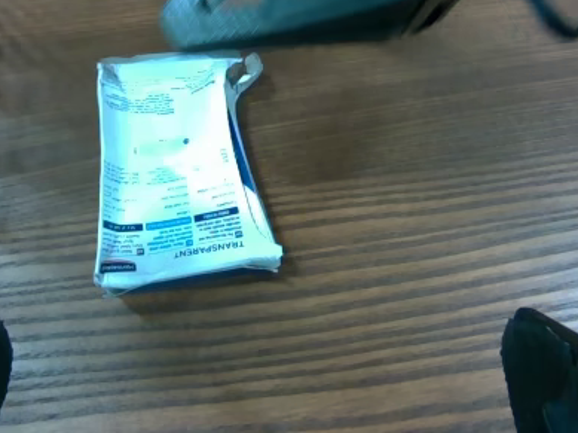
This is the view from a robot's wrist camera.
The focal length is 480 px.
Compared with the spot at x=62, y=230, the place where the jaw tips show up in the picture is lower.
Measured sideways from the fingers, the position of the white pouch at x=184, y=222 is 31 mm left.
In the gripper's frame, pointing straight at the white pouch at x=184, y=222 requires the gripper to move down.
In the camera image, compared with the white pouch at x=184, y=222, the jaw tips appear lower.
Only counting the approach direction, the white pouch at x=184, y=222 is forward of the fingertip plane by 104 mm.
